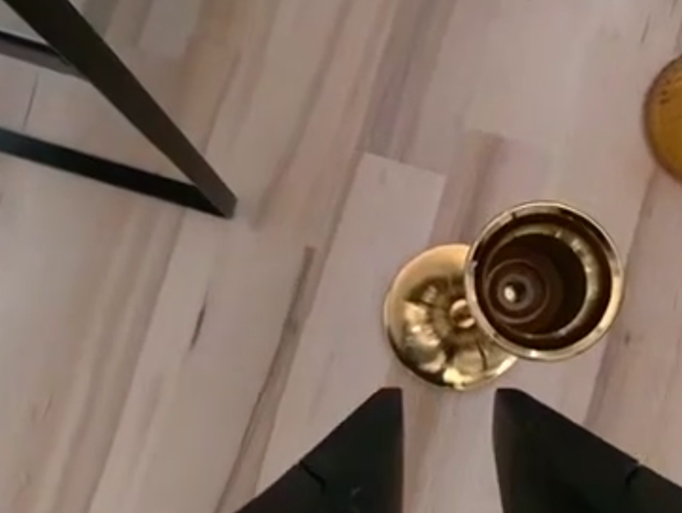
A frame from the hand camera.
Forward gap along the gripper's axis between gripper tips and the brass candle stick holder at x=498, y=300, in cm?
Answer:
Around 2.9 centimeters
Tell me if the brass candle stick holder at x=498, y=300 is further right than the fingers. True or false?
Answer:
True
